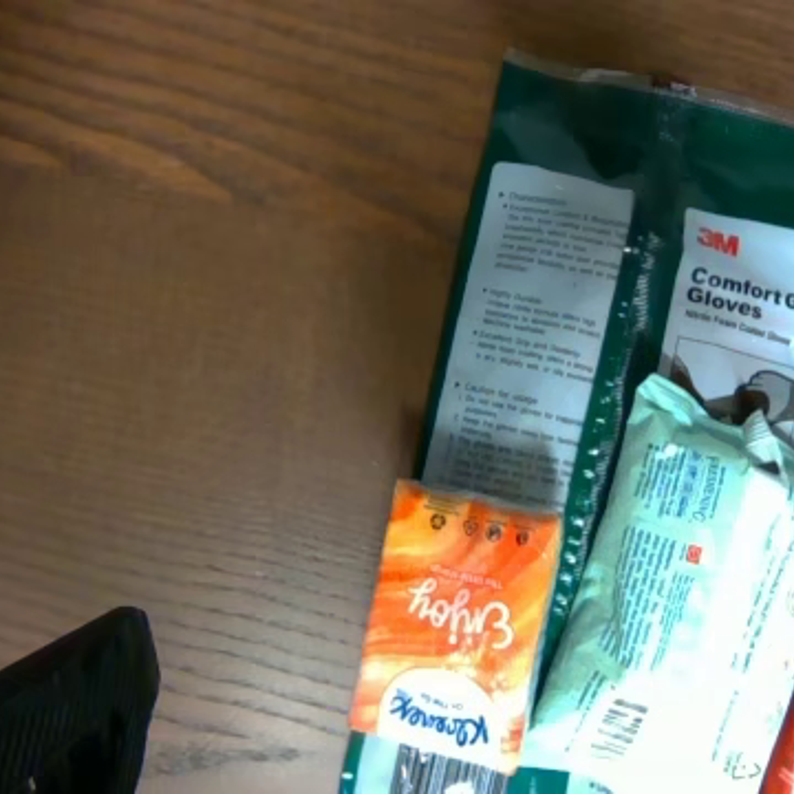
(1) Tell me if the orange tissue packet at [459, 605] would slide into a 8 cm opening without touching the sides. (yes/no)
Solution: Yes
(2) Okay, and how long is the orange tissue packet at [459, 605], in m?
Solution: Around 0.072 m
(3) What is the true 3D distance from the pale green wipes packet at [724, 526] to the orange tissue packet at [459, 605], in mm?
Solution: Around 81 mm
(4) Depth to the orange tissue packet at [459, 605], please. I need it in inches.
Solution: Around 7.9 in
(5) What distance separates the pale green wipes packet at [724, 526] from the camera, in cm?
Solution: Around 21.1 cm
